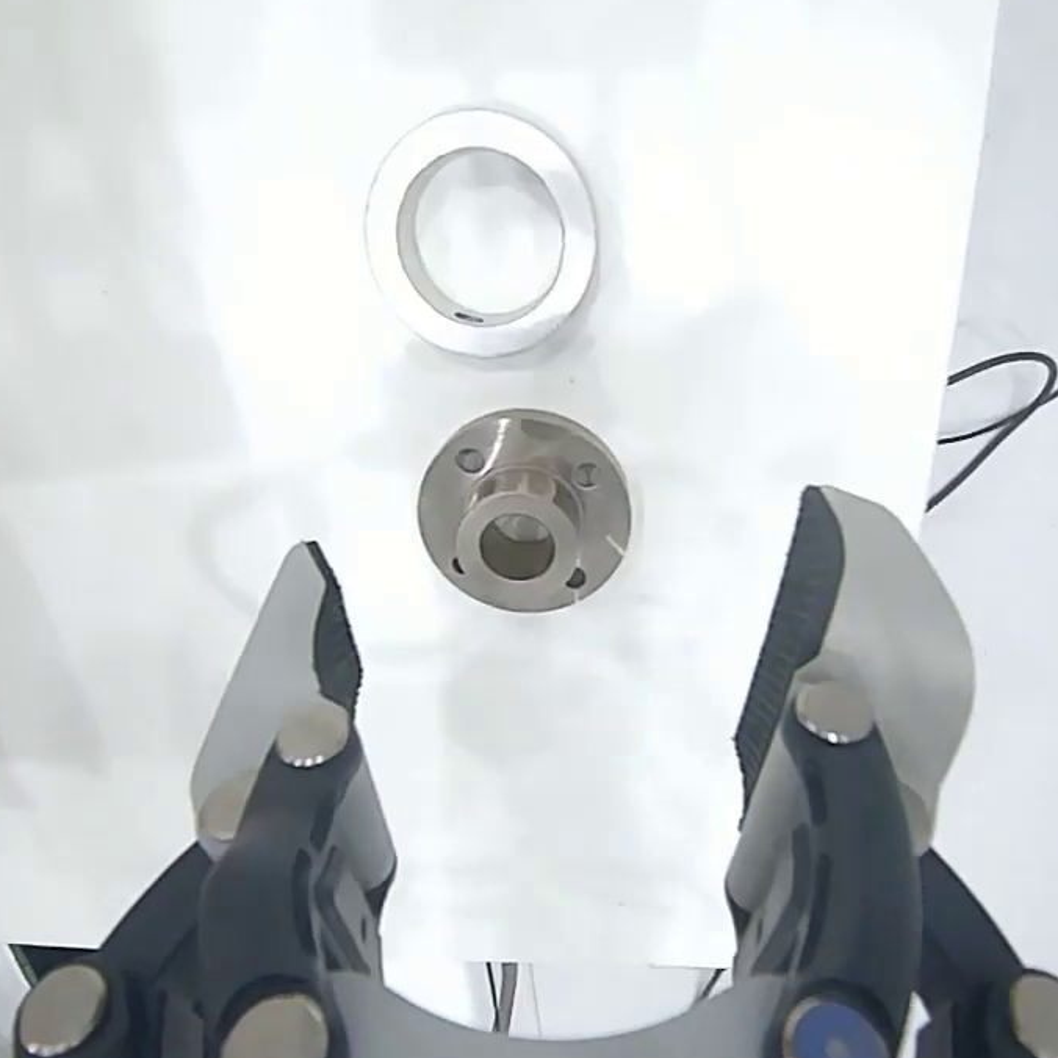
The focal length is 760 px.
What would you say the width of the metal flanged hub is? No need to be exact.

Around 6 cm

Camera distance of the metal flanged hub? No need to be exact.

Around 19 cm

